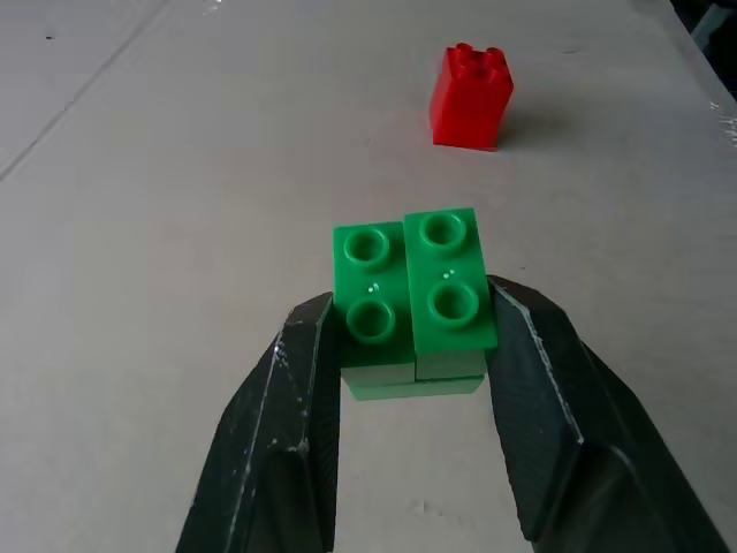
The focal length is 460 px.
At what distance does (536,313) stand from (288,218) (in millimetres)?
140

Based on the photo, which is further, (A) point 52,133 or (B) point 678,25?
(B) point 678,25

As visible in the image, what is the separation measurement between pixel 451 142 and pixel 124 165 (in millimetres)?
159

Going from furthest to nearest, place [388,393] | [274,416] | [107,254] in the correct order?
[107,254], [388,393], [274,416]

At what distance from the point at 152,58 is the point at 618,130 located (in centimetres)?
27.6

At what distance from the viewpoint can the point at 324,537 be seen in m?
0.07

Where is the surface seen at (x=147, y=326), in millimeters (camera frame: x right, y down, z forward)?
(-78, 17, 160)

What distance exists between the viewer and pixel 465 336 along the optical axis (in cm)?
8.6

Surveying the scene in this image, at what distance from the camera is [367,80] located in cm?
26.9

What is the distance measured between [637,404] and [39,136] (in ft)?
0.86

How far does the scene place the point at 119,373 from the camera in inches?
5.86

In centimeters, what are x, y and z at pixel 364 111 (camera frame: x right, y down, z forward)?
(-0.2, -9.2, 24.9)

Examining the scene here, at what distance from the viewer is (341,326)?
0.305ft

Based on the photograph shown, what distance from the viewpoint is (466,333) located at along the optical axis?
3.41 inches

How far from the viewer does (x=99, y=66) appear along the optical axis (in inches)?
10.06

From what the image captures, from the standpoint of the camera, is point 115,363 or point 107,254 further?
point 107,254

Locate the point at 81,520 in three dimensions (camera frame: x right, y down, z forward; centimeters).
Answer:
(-7.9, 6.7, 12.3)

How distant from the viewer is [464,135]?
23.3 centimetres

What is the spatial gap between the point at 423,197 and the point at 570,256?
0.07 meters

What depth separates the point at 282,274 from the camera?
0.18 metres

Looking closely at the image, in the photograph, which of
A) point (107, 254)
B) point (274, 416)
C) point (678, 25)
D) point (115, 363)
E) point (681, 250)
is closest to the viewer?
point (274, 416)

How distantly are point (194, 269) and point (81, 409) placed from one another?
6.1 cm
